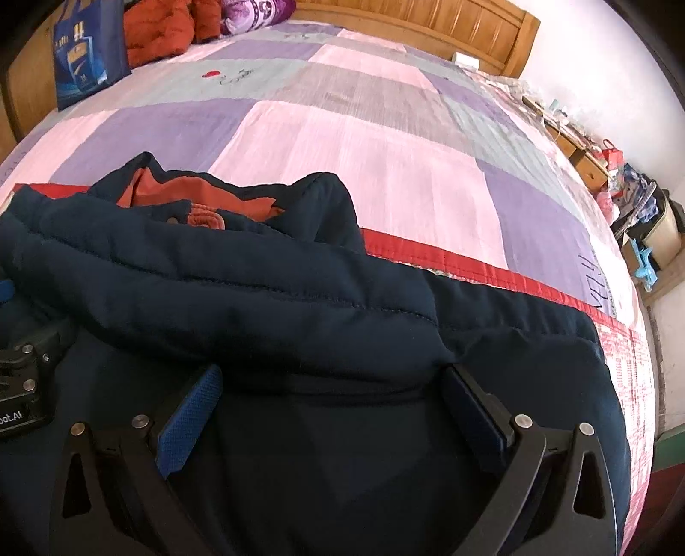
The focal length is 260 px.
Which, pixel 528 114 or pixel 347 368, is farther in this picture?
pixel 528 114

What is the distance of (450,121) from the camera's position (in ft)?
1.183

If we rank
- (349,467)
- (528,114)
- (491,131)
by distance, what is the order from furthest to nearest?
(528,114) → (491,131) → (349,467)

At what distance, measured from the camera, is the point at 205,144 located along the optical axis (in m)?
0.224

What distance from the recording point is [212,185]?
0.165 meters

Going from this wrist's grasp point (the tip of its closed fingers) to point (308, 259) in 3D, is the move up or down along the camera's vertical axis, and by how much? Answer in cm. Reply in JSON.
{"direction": "up", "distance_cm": 5.0}

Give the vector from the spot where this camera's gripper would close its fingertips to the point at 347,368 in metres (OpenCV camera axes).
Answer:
(0.004, -0.002, -0.019)

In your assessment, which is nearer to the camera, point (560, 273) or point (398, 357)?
point (398, 357)

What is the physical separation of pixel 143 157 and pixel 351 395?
0.775 feet

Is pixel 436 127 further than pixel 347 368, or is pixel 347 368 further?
pixel 436 127

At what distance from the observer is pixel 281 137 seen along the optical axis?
0.244 m

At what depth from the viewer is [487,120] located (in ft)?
1.441

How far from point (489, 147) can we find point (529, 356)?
381 millimetres

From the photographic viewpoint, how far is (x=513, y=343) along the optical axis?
13.7cm

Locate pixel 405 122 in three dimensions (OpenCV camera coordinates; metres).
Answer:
(0.098, -0.240, 0.314)

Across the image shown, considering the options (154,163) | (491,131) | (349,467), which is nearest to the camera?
(349,467)

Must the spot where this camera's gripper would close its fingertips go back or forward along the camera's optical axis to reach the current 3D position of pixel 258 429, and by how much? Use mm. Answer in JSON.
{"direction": "back", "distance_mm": 28}

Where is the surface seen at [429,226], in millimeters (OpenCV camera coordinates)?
(81, -56, 216)

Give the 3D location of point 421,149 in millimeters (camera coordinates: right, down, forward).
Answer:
(104, -174, 281)

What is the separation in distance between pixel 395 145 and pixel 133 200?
10.85 inches

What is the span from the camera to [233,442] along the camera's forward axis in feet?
0.313

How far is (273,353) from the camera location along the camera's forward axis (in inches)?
4.21

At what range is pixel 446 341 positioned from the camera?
13.5 cm

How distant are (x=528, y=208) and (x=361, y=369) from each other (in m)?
0.337

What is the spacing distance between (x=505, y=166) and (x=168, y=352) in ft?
1.554

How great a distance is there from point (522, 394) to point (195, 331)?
0.182 m

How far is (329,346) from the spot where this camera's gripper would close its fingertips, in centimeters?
2.4
